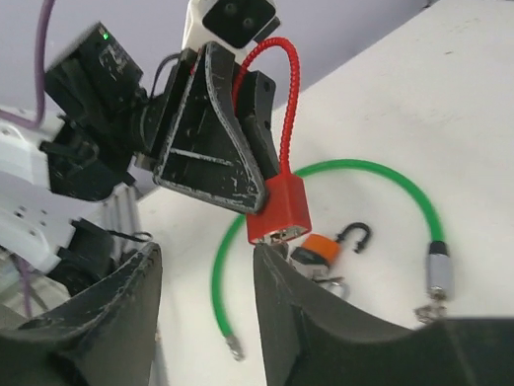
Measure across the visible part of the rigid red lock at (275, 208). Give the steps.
True size ≈ 3.3 cm
Edge pixels: (270, 179), (281, 241)
Apparent size = √((281 - 270)² + (241 - 179)²) = 63 px
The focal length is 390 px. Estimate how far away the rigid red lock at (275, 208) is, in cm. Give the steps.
Depth = focal length × true size / apparent size = 390 × 3.3 / 63 = 20.4 cm
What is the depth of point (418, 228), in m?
0.415
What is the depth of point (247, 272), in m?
0.498
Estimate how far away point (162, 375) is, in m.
0.461
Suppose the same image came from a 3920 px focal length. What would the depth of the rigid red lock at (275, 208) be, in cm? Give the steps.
Depth = focal length × true size / apparent size = 3920 × 3.3 / 63 = 205.3 cm
